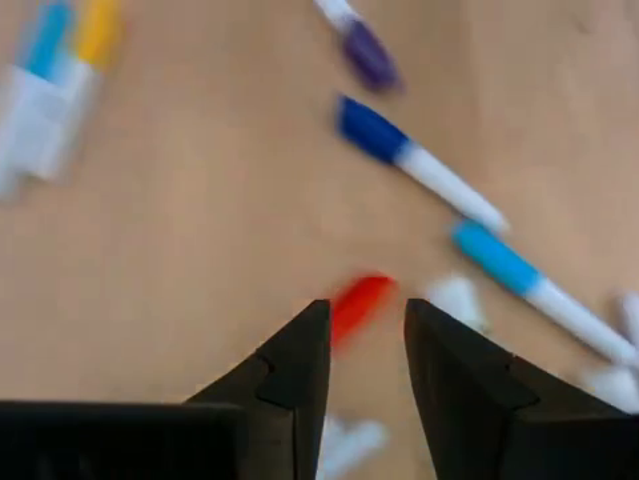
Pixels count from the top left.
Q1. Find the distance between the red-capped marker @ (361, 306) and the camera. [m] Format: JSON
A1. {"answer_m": 0.164}

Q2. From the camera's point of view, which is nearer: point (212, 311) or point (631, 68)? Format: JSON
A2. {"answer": "point (212, 311)"}

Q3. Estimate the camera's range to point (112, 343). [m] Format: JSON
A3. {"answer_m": 0.154}

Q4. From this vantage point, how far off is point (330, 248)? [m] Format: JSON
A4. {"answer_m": 0.177}

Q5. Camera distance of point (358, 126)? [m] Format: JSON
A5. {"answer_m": 0.184}

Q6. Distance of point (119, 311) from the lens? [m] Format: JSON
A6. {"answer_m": 0.157}

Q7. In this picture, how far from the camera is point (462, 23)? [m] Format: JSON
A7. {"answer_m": 0.221}

